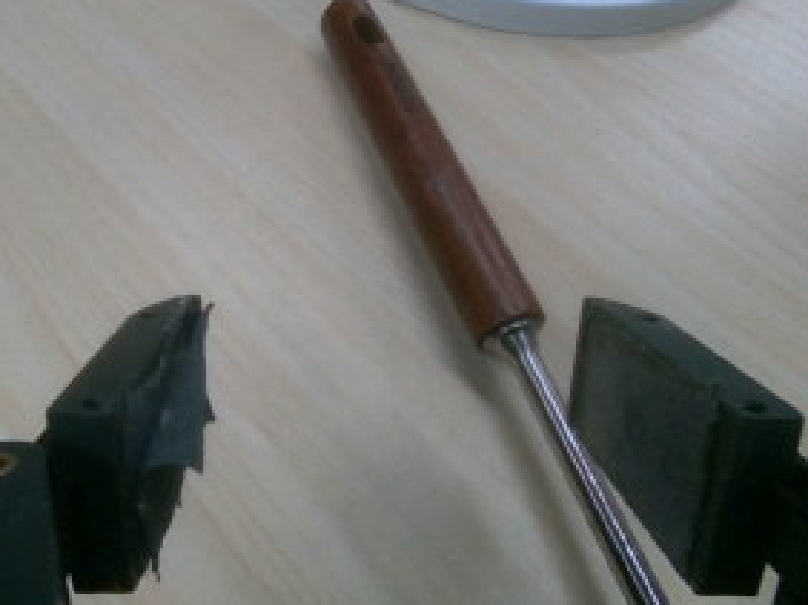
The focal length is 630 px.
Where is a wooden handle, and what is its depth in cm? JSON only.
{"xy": [477, 268], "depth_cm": 14.0}
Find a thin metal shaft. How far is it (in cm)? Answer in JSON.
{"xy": [511, 339], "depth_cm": 13.4}
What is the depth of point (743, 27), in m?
0.22
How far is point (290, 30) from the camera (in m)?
0.21
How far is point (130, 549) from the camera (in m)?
0.07
